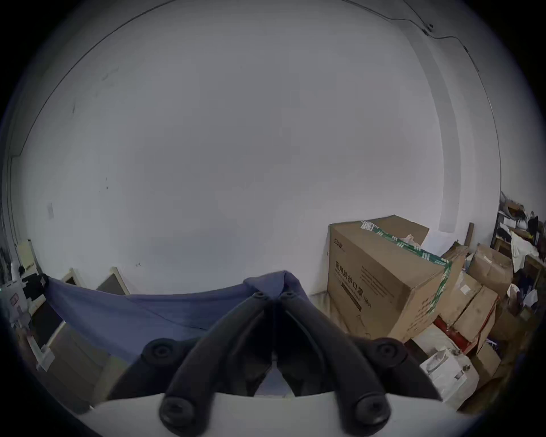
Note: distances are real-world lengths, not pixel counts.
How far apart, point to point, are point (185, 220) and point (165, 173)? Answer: about 277 mm
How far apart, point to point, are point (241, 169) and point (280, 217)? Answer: about 314 mm
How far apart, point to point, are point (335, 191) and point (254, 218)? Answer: about 462 mm
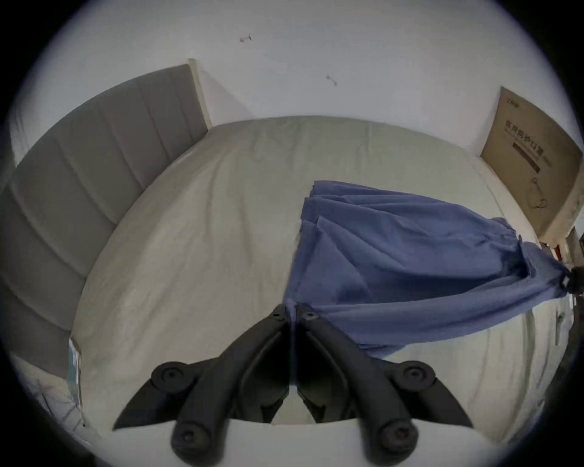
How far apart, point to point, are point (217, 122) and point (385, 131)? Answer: about 758 mm
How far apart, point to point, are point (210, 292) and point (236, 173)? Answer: about 268 mm
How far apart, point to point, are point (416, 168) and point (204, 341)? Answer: about 550 mm
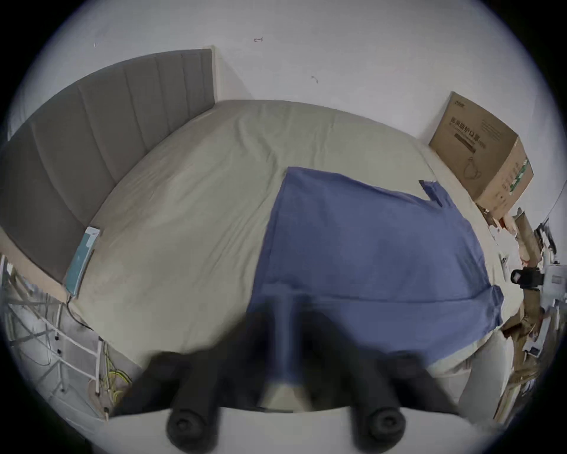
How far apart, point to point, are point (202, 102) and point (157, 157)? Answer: about 497 mm
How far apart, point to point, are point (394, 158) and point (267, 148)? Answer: about 457 mm
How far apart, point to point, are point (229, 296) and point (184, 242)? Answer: about 119 mm
